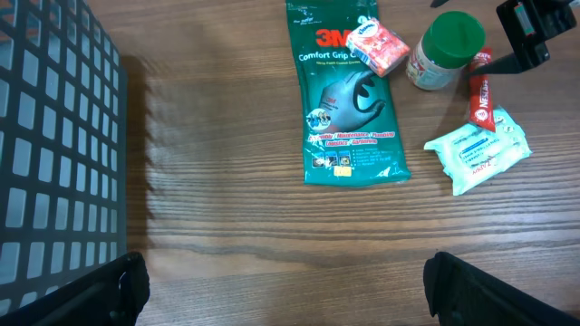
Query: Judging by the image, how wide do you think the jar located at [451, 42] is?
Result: 61mm.
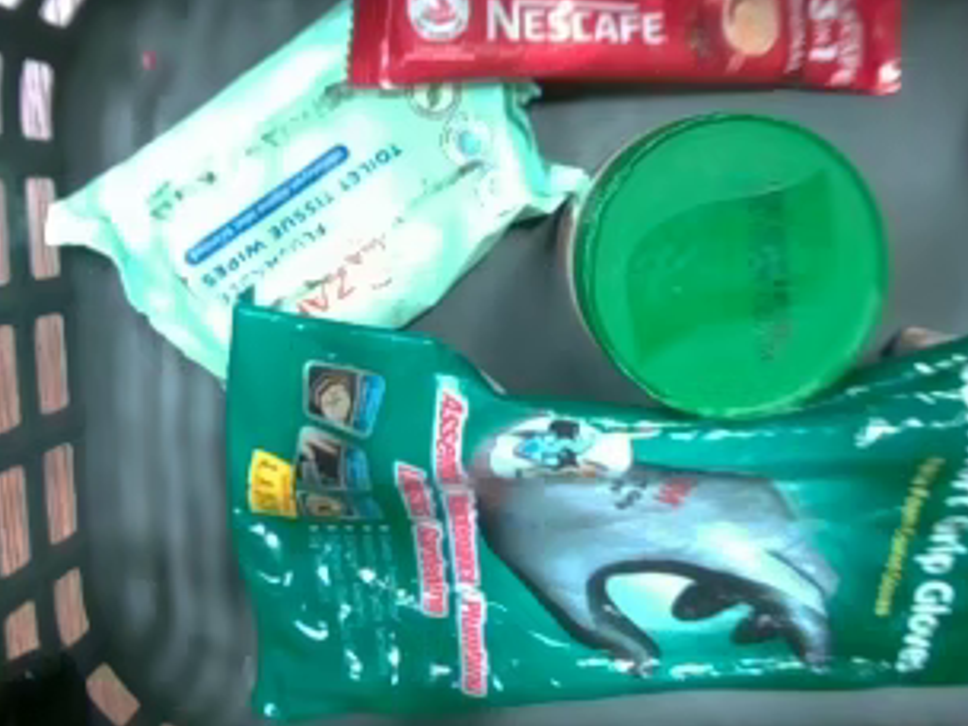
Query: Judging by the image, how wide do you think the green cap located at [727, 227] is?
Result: 66mm.
